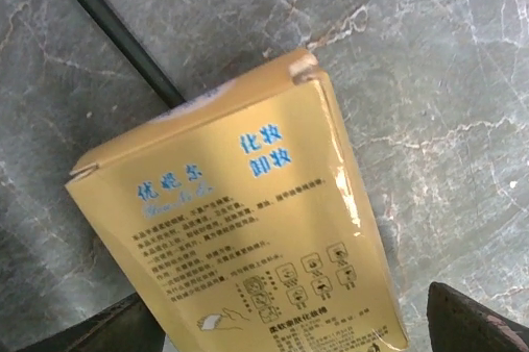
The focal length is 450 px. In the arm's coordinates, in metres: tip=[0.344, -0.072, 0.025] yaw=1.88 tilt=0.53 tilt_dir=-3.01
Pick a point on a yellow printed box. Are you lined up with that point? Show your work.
Yellow printed box: pixel (221, 199)
Where the gripper would land: (295, 294)
Offset right in the picture ≈ -0.019 m
Offset up in the picture ≈ 0.041 m
Picture right, in the arm's axes = (cos(yaw), sin(yaw)) = (cos(1.88), sin(1.88)) = (-0.304, 0.953)
Picture up, in the arm's axes = (-sin(yaw), cos(yaw)) = (-0.953, -0.304)
Move = offset right * picture right + offset up * picture up = -0.019 * (-0.304, 0.953) + 0.041 * (-0.953, -0.304) = (-0.033, -0.031) m
Goal = tip + move = (0.344, -0.072) + (-0.033, -0.031) = (0.311, -0.103) m
Distance to move = sqrt((-0.033)^2 + (-0.031)^2) = 0.045 m
Lined up (within 0.02 m)? 0.045 >= 0.02, so no
